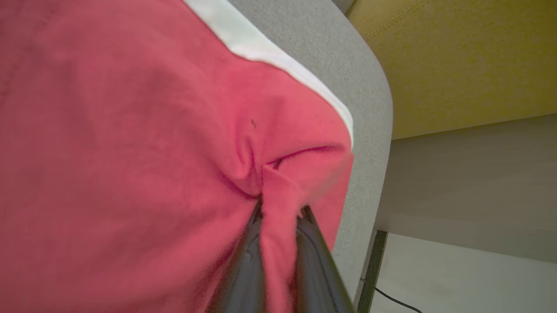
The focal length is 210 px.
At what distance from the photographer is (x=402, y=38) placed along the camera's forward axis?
0.977 feet

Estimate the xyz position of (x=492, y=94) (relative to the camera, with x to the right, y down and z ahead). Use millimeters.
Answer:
(324, -120, 311)

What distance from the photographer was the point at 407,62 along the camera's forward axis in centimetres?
31.6

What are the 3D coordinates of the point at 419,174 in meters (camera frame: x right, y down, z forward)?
(0.314, 0.001, 0.474)

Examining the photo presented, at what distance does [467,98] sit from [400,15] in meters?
0.174

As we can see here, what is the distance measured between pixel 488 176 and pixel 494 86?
0.541ft

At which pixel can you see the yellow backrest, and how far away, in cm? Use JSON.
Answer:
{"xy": [457, 57], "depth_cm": 28.2}

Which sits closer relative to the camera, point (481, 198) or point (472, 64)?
point (472, 64)

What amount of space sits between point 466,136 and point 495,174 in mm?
91

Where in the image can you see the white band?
(270, 57)

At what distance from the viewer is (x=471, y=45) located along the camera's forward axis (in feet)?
0.861

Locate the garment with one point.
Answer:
(130,152)

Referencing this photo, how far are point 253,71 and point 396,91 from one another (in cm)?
33.2

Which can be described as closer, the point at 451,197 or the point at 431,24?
the point at 431,24

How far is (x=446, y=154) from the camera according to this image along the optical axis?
439 mm

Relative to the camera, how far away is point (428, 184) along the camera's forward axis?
0.453 meters

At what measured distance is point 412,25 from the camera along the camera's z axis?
0.922ft

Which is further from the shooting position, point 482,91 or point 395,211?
point 395,211

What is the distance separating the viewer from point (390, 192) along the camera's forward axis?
1.697ft

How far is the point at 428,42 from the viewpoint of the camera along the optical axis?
28.2cm
